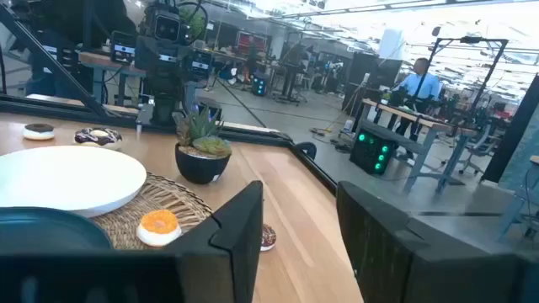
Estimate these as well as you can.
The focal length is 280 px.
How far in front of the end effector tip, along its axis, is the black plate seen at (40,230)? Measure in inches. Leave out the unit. 5.1
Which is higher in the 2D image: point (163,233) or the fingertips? the fingertips
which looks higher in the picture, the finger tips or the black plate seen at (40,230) the finger tips
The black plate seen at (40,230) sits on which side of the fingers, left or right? left
